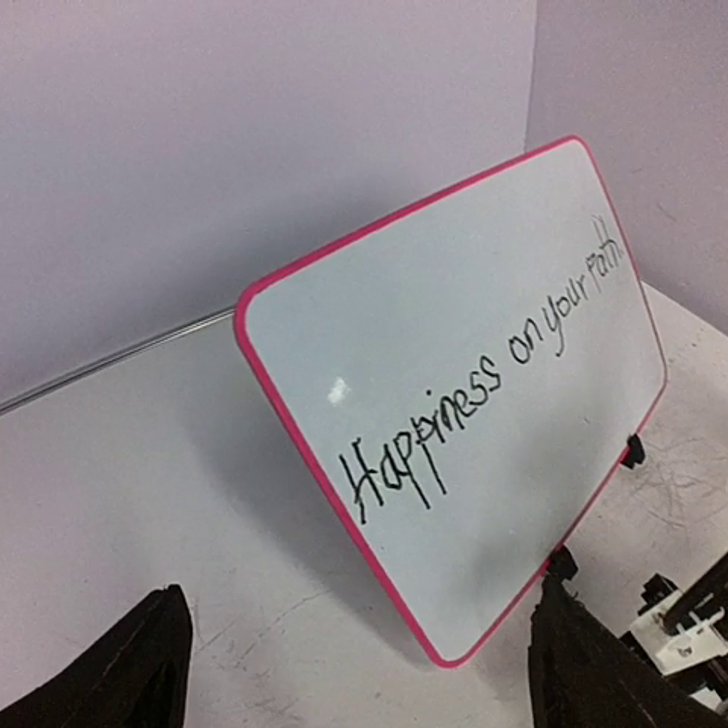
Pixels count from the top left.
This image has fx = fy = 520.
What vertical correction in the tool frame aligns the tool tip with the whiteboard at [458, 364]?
down: 0.065 meters
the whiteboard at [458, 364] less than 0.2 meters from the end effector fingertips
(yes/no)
no
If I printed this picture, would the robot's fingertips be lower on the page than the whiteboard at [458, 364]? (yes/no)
yes
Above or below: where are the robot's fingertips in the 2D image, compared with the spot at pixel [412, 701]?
above
